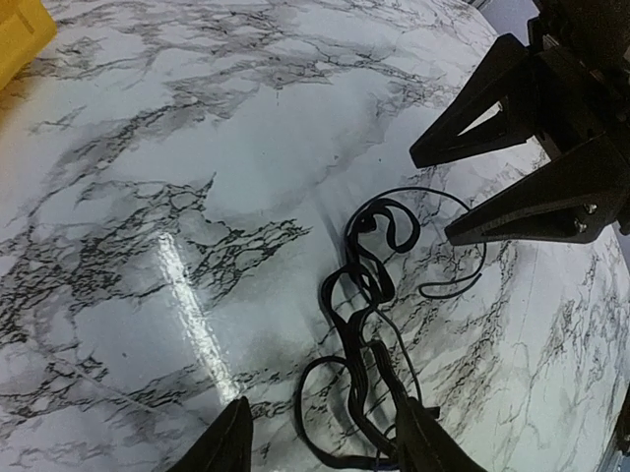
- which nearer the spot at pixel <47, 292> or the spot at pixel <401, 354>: spot at pixel <47, 292>
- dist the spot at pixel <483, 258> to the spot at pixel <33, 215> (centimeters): 29
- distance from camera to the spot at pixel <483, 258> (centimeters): 23
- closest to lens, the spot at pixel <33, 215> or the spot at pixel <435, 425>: spot at pixel <435, 425>
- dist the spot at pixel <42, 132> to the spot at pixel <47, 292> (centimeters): 9
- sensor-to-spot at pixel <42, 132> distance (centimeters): 13
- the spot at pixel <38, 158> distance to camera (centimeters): 13
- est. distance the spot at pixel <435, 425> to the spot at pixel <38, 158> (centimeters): 20
